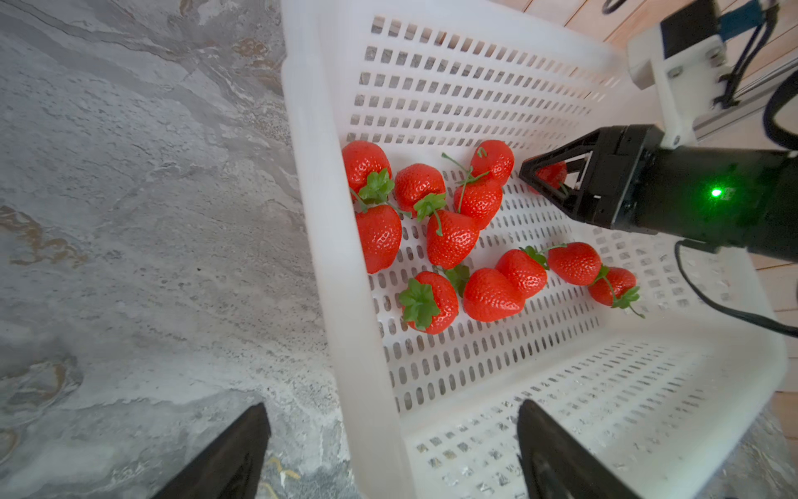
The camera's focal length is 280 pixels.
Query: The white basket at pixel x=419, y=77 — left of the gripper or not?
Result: no
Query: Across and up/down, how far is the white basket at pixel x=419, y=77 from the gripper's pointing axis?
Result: right 1.7 centimetres, up 10.2 centimetres
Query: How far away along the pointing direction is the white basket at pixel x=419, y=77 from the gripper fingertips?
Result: ~14.3 centimetres
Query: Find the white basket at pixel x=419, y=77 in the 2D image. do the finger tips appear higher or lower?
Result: lower
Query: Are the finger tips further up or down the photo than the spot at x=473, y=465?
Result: up
